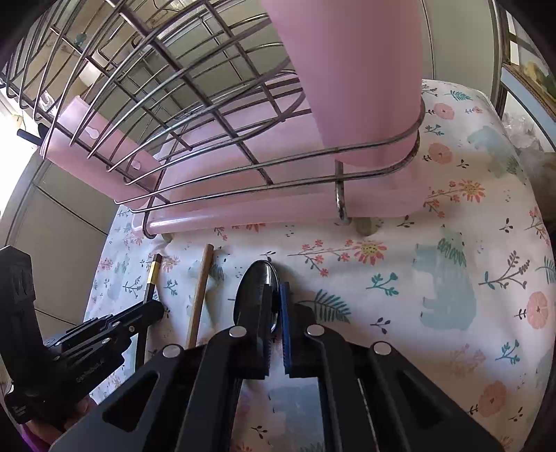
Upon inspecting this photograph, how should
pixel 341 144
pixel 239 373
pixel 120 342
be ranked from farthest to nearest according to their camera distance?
pixel 120 342, pixel 341 144, pixel 239 373

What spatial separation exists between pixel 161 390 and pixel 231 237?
0.13m

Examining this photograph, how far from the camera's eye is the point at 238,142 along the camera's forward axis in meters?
0.09

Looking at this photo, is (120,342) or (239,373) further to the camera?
(120,342)

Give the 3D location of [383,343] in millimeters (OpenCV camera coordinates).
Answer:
(41, 41, 68)

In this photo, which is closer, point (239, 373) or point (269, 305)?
point (239, 373)

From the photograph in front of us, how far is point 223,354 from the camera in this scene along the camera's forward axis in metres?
0.06

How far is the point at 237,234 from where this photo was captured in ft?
0.53

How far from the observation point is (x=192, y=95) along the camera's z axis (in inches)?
31.75

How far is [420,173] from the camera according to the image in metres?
0.09

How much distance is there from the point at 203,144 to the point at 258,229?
0.10 metres

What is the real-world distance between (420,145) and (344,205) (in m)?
0.10

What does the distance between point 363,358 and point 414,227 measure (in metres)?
0.09

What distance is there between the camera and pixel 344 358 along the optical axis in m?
0.06

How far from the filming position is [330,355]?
6.4cm

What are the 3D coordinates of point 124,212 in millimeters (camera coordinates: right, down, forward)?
(-241, -39, 276)

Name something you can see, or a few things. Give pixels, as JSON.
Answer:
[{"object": "black spoon", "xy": [258, 281]}]

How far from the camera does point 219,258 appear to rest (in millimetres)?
160
